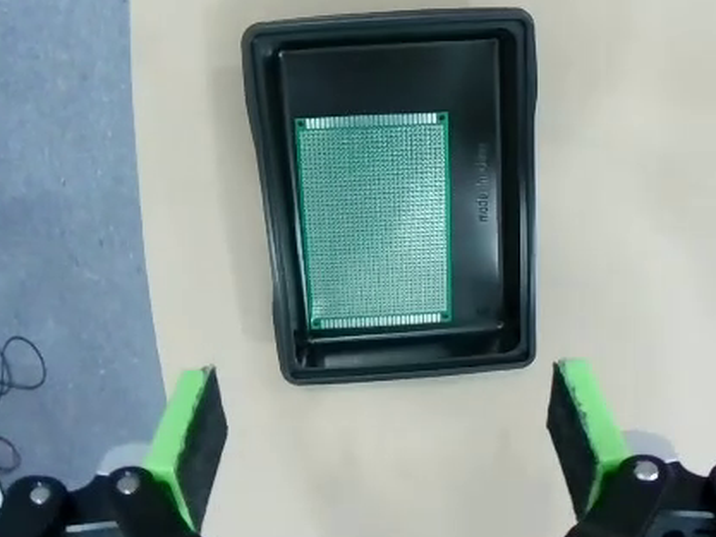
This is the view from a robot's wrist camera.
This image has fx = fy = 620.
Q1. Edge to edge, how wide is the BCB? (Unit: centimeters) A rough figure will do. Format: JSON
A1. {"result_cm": 8}

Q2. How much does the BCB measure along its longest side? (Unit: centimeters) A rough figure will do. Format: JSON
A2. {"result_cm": 12}

